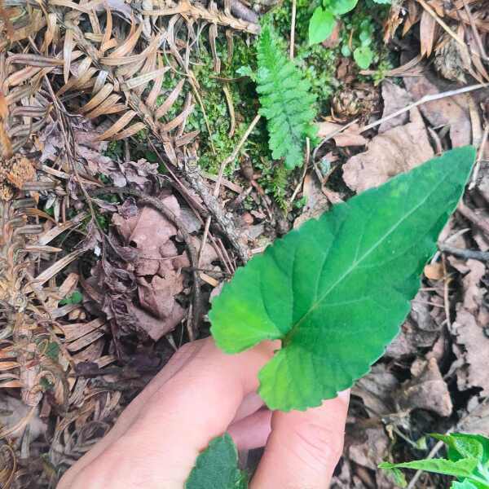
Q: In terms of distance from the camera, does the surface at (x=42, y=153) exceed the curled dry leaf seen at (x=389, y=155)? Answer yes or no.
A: no
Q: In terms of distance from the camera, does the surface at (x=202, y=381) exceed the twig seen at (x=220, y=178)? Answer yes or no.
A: no
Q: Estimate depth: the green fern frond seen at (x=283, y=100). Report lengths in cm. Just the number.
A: 23.3
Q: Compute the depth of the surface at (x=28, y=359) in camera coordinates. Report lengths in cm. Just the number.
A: 21.3
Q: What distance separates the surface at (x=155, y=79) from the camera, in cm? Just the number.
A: 21.9
